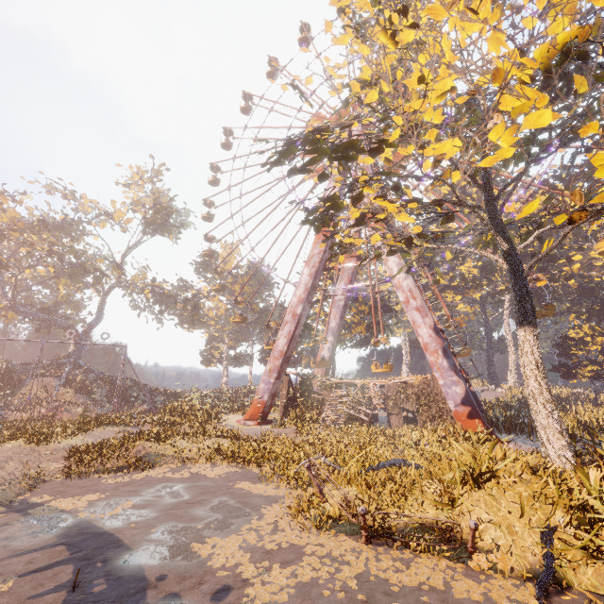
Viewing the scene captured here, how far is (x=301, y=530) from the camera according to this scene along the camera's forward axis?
6.96 m

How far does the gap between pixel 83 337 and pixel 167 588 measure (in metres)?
42.3

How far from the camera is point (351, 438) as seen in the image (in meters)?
16.2

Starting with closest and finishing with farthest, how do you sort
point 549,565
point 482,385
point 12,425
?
point 549,565 → point 12,425 → point 482,385

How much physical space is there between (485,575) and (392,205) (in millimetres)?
8412

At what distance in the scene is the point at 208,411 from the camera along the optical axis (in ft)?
67.8

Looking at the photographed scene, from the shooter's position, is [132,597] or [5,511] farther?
[5,511]

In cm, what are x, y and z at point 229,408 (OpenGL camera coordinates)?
(-680, -1000, -2845)

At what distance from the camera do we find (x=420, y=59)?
776cm

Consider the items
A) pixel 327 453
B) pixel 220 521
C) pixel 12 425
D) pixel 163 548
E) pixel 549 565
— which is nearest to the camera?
pixel 549 565

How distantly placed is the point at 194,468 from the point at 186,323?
170 ft

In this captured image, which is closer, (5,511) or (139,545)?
(139,545)

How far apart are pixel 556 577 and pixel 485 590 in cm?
138

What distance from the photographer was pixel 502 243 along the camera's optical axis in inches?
367

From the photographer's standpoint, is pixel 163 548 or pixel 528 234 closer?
pixel 163 548

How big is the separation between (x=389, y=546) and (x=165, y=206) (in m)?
47.1

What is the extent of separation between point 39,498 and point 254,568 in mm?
7303

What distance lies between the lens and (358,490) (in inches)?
321

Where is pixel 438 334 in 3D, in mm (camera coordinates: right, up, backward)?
(8227, -1964, -18219)

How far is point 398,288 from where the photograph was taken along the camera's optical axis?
67.0ft

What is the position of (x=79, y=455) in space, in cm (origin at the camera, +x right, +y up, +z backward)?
(-919, -634, -1249)

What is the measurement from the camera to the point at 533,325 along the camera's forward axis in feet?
27.8

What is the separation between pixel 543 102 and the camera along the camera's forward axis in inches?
256
